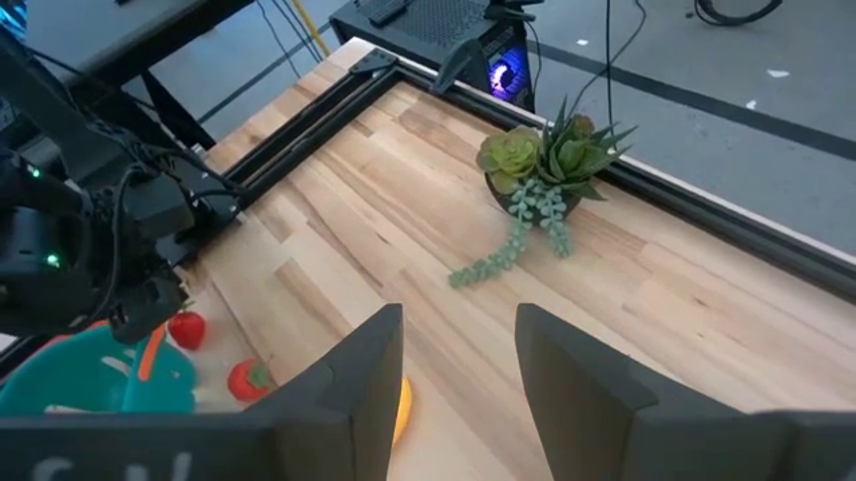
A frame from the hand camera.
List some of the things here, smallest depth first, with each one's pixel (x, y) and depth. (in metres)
1. potted succulent plant: [538, 178]; 0.394 m
2. red tomato: [250, 380]; 0.416 m

